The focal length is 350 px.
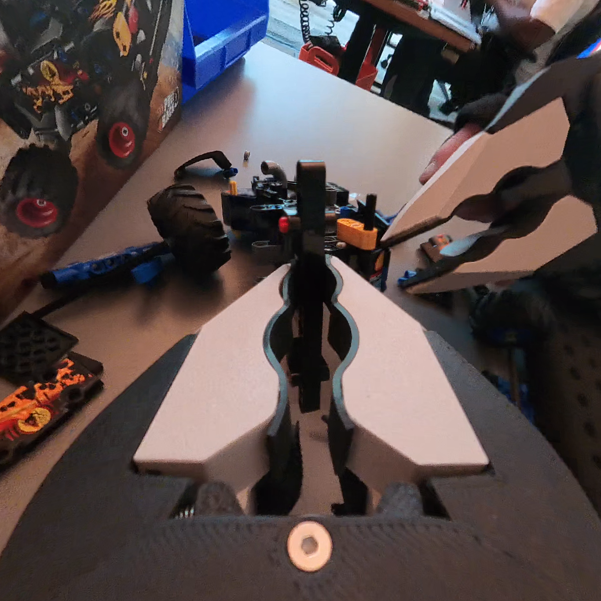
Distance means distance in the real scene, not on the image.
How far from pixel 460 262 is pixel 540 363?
6.20 inches

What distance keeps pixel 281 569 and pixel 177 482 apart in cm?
2.4

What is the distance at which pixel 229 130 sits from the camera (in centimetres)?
35.3

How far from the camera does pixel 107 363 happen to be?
0.625ft

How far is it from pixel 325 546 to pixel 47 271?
0.23m

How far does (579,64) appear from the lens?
15.6 cm

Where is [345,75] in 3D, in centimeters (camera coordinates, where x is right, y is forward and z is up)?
(19.1, 145.7, 93.2)

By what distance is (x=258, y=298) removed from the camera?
0.357 ft

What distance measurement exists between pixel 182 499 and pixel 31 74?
18.3cm

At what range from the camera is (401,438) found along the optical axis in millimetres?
67

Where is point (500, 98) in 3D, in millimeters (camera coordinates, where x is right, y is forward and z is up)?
(102, 176, 103)

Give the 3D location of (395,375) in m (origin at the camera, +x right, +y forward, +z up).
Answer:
(0.022, 0.080, -0.017)

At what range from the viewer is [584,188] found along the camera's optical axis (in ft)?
0.57

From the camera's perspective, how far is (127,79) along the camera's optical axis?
0.23 metres

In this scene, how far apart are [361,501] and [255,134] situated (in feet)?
1.11

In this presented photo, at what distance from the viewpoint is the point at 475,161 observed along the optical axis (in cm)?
15.2

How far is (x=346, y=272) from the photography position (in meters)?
0.12
